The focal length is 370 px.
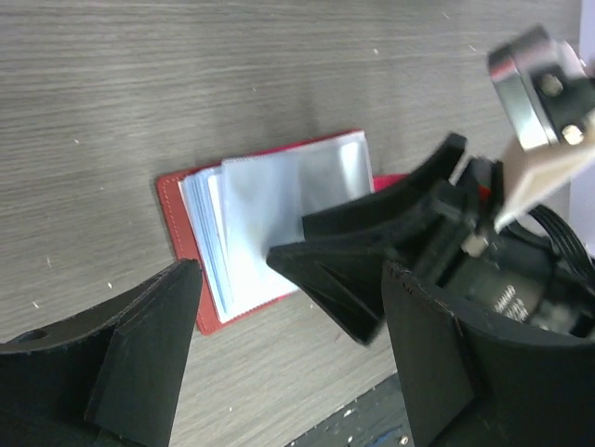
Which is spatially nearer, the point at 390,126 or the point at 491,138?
the point at 390,126

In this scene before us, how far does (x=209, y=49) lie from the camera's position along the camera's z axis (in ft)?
0.70

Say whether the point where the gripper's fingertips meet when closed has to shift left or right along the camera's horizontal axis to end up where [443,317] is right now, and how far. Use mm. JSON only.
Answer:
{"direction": "right", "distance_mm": 38}

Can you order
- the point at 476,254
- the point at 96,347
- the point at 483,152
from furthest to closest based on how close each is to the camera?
the point at 483,152 > the point at 476,254 > the point at 96,347

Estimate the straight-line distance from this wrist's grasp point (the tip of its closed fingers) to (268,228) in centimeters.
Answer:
8.8

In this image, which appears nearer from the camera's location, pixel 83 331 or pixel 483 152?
pixel 83 331

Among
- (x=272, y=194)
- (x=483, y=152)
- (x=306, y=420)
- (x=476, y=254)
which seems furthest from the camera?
(x=483, y=152)

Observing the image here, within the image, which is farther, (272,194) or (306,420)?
(306,420)

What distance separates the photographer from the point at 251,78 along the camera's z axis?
0.23 m

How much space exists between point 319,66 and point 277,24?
4.0cm

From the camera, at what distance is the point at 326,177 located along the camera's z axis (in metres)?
0.26

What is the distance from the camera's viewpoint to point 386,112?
0.30 metres

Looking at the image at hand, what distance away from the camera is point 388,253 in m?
0.17

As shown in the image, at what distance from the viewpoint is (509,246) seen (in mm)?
171

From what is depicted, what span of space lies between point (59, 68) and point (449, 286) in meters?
0.21

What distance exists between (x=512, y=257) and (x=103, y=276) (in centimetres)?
20.9

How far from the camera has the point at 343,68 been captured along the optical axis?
0.878 feet

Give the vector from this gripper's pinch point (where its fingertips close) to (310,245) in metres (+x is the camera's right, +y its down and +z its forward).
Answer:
(0.010, -0.007, 0.059)

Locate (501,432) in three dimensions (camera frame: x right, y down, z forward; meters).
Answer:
(0.039, 0.039, 0.068)

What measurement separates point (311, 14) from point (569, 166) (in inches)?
7.45

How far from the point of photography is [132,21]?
0.620 ft

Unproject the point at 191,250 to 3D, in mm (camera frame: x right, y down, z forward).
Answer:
(-64, 15, 218)

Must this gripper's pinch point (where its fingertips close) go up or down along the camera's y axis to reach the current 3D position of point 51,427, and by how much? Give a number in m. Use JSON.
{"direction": "down", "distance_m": 0.016}

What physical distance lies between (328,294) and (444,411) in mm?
128

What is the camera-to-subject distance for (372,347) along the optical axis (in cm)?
32.9

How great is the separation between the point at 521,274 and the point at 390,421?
257mm

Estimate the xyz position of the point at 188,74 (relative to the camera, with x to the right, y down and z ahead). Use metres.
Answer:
(-0.063, -0.086, 0.208)
